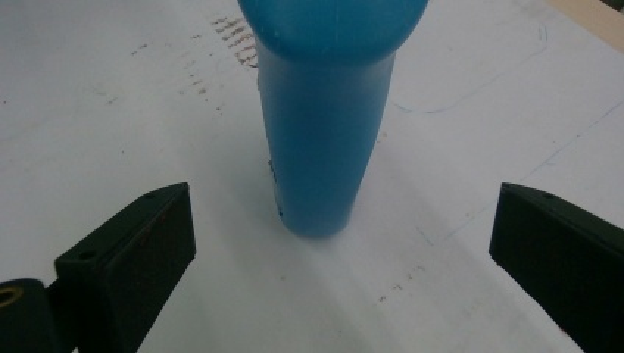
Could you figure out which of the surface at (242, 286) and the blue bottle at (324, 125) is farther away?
The surface at (242, 286)
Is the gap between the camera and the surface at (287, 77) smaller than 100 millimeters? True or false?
True
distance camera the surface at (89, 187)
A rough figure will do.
210 millimeters
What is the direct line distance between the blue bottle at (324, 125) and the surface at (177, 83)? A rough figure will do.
200 millimeters
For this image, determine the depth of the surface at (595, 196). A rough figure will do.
210 millimeters
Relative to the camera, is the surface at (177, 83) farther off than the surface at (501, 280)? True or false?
True
